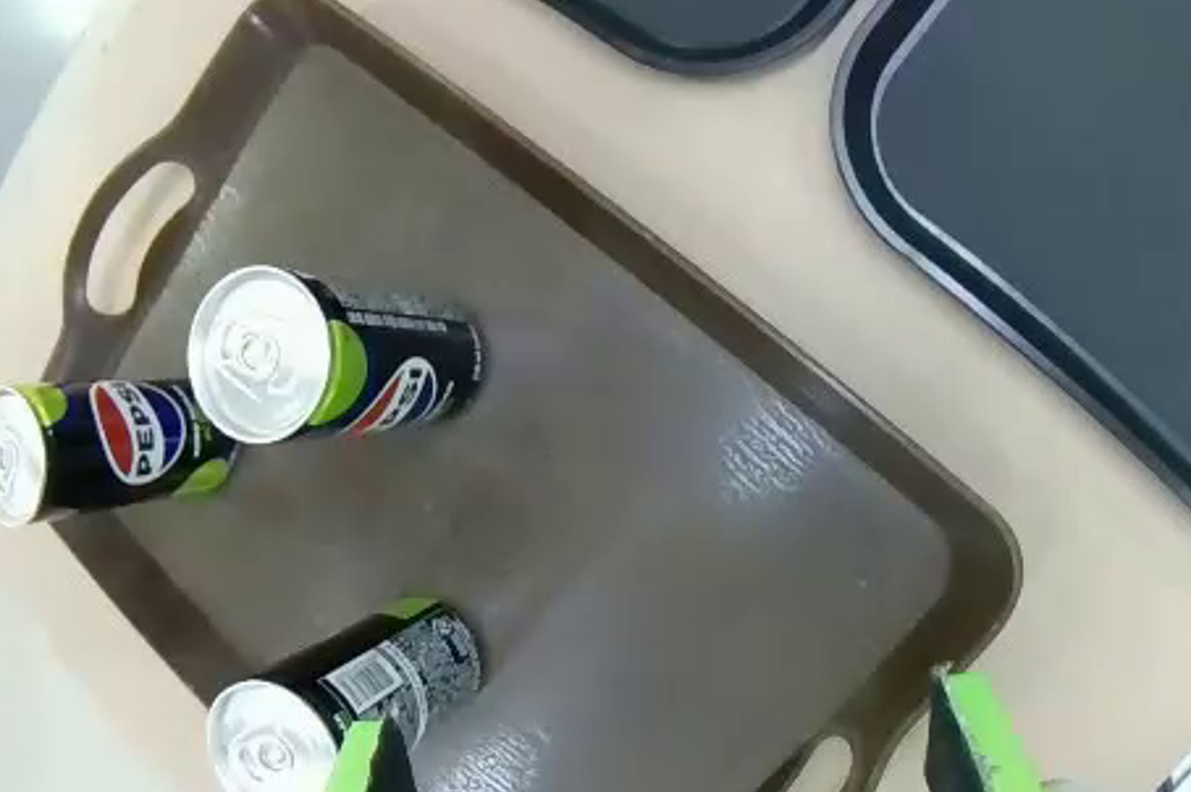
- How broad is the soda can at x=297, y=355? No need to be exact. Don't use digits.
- Four centimetres.
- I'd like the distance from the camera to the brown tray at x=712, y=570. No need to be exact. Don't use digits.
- Thirty-five centimetres.
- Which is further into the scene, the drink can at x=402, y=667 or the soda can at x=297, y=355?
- The drink can.
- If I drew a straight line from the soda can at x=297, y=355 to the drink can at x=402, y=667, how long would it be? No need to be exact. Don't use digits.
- Twelve centimetres.
